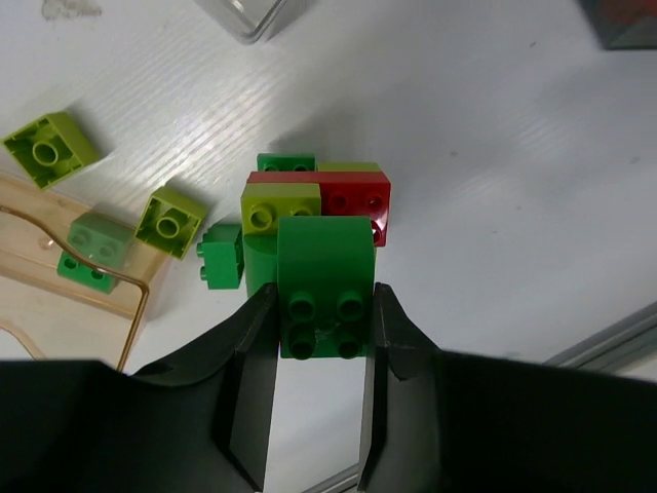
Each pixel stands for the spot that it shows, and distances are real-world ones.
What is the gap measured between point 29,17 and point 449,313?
314 millimetres

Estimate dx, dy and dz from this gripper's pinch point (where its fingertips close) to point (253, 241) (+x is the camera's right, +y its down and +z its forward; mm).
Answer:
(-24, -20, 10)

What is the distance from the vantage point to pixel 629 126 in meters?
0.253

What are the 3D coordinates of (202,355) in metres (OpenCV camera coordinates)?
(-0.026, 0.021, 0.082)

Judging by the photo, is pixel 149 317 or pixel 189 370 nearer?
pixel 189 370

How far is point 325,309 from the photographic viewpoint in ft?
0.441

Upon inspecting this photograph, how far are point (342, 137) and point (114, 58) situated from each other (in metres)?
0.134

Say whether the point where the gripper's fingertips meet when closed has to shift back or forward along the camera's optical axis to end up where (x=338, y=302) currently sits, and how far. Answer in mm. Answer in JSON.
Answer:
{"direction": "back", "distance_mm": 19}

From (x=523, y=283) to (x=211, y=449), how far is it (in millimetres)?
280

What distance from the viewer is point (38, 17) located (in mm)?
211

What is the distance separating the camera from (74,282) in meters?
0.272

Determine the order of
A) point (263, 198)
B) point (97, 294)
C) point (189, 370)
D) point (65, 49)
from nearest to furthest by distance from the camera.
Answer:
point (189, 370) → point (263, 198) → point (65, 49) → point (97, 294)

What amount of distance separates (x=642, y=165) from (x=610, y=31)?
91mm

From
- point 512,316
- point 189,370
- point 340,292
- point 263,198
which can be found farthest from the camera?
point 512,316

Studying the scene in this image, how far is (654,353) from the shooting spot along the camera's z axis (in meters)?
0.322

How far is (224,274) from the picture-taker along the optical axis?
0.800 ft

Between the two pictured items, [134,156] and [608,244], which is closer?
[134,156]

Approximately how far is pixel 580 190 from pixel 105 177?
30.8 cm

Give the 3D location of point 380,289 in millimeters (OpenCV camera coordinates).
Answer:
(17, 13, 135)

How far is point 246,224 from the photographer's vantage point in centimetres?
16.1

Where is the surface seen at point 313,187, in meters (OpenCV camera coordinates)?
(-0.006, -0.026, 0.168)

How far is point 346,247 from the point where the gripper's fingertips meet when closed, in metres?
0.027

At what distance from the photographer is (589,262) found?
292mm

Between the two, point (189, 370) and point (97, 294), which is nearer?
point (189, 370)

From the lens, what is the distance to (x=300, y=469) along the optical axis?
0.361m

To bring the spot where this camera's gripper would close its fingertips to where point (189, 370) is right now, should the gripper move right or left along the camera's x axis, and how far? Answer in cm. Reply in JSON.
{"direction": "left", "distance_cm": 1.8}

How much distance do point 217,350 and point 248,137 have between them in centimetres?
18.2
